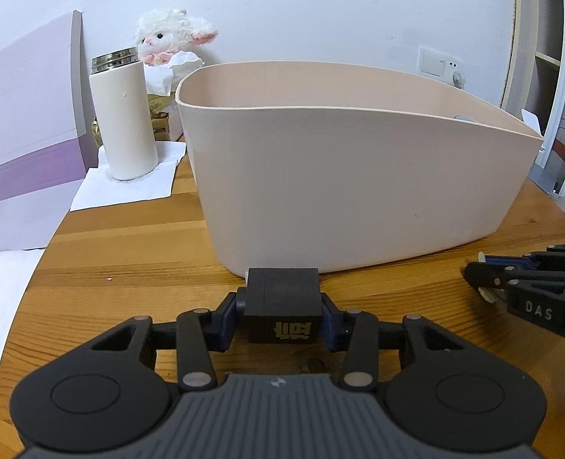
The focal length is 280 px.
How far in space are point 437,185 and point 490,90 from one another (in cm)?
86.4

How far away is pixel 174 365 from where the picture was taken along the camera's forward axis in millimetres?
135

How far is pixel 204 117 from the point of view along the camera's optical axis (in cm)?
9.9

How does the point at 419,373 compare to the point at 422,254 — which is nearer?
the point at 419,373

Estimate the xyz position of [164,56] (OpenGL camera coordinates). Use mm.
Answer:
(-201, 299, -372)

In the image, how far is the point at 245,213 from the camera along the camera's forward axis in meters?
0.132

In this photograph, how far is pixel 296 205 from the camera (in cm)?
13.1

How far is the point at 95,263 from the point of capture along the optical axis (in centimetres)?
19.2

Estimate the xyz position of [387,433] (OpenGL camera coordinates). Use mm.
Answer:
(21, -40, -40)

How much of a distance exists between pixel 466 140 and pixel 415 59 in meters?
0.625

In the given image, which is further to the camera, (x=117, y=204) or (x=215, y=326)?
(x=117, y=204)

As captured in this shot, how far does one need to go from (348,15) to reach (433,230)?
0.564m

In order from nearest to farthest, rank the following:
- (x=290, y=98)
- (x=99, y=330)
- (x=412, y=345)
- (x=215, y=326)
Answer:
(x=412, y=345) → (x=215, y=326) → (x=99, y=330) → (x=290, y=98)

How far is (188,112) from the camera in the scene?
0.334 feet

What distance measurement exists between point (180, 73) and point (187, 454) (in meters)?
0.482

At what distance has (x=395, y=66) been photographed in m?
0.552

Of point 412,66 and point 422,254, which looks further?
point 412,66

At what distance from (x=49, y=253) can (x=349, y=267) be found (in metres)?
0.275

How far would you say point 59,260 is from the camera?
0.626 feet

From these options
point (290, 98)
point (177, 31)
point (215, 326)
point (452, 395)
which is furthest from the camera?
point (177, 31)

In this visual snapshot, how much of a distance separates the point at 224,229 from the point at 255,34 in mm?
524

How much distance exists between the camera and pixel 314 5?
17.34 inches

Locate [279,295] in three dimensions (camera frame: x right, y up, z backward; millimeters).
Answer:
(-2, -33, -133)
